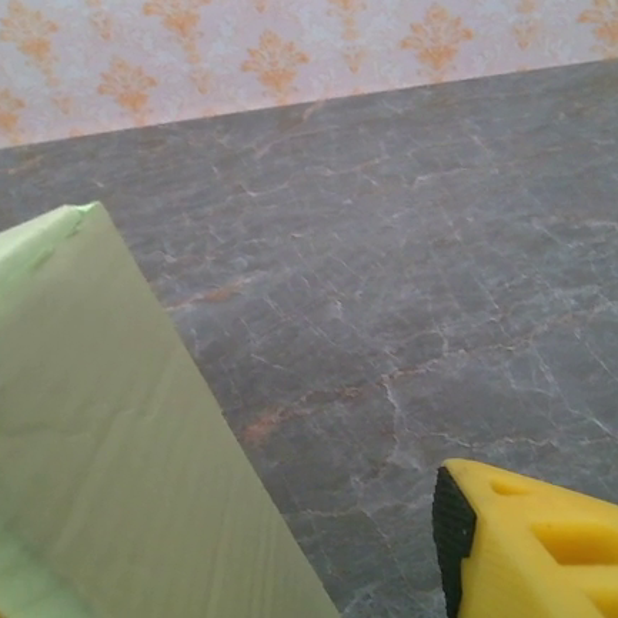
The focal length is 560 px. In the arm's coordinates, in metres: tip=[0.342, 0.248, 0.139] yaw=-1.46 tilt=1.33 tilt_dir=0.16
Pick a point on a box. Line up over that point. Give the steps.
Box: pixel (87, 410)
Going straight down, the gripper lands: below the picture
Error right in the picture ≈ -0.016 m
Error up in the picture ≈ -0.011 m (measured in the arm's xy plane; from this camera angle, the point appears above the landing spot)
Picture right, in the arm's axes = (cos(yaw), sin(yaw)) = (cos(-1.46), sin(-1.46)) = (0.111, -0.994)
Picture up, in the arm's axes = (-sin(yaw), cos(yaw)) = (0.994, 0.111)
Move = error right × picture right + error up × picture up = -0.016 × (0.111, -0.994) + (-0.011) × (0.994, 0.111) = (-0.013, 0.015) m
Goal = tip + move = (0.342, 0.248) + (-0.013, 0.015) = (0.329, 0.263) m
Distance to move = √((-0.013)² + 0.015²) = 0.01985 m
Lined up before moving (within 0.02 m)? 0.01985 < 0.02, so yes
